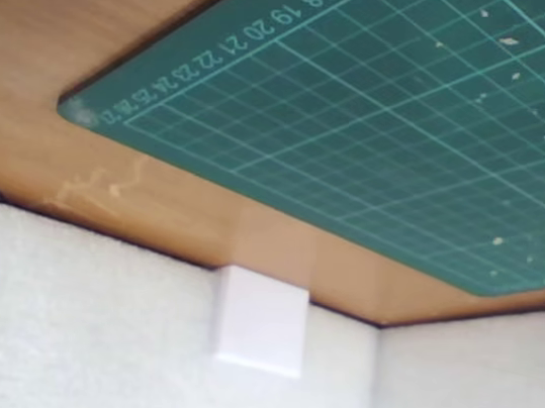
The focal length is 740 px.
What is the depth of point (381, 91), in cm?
26.7
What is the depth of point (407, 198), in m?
0.351
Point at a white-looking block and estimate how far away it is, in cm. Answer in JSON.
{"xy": [261, 307], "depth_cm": 49.8}
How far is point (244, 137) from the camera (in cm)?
31.1
